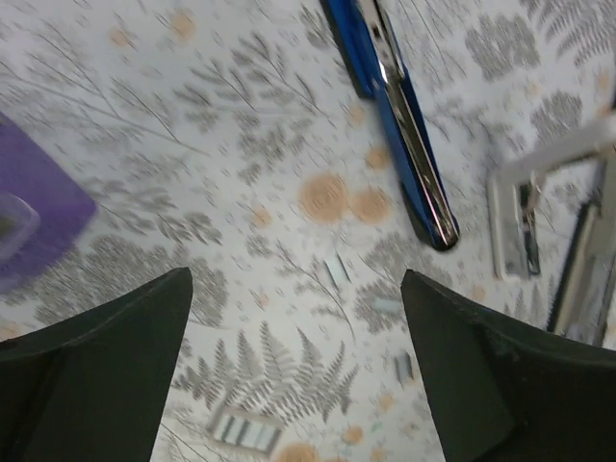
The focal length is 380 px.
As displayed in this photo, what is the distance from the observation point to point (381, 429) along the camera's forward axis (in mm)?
352

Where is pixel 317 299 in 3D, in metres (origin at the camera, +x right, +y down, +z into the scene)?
(0.014, 0.054, 0.313)

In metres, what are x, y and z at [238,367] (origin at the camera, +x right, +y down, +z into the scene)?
(-0.051, 0.108, 0.307)

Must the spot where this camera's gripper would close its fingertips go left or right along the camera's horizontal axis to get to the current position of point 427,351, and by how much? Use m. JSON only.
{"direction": "right", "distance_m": 0.043}

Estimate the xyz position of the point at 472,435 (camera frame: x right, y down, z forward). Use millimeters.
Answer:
(42, 50, 92)

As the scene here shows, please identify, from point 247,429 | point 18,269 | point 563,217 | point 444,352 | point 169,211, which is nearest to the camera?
point 444,352

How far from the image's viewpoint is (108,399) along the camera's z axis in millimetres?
88

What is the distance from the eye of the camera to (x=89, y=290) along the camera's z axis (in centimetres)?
26.9

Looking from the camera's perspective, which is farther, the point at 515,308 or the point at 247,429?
the point at 515,308

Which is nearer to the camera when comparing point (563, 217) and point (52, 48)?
point (52, 48)

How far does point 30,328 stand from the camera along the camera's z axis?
264 millimetres

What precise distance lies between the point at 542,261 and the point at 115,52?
40.3 cm

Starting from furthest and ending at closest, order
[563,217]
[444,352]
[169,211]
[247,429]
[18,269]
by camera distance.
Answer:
[563,217]
[247,429]
[169,211]
[18,269]
[444,352]

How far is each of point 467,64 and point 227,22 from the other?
0.637 feet

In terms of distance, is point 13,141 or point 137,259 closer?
point 13,141

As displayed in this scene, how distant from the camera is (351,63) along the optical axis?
0.278m

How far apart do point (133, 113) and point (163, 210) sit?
6.9 cm

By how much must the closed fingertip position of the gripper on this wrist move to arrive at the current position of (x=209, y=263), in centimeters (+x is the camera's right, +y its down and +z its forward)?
(-6.8, 0.4, 13.7)

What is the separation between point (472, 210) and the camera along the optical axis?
33.4 cm

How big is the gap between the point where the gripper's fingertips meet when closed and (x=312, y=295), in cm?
16.5

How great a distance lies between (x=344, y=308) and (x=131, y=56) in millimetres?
246

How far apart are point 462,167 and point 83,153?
295 millimetres

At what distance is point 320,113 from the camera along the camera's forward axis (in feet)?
0.940

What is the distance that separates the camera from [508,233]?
329 mm

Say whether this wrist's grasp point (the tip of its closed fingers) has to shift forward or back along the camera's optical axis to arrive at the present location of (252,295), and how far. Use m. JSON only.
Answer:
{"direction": "forward", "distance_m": 0.150}

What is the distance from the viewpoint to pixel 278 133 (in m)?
0.282
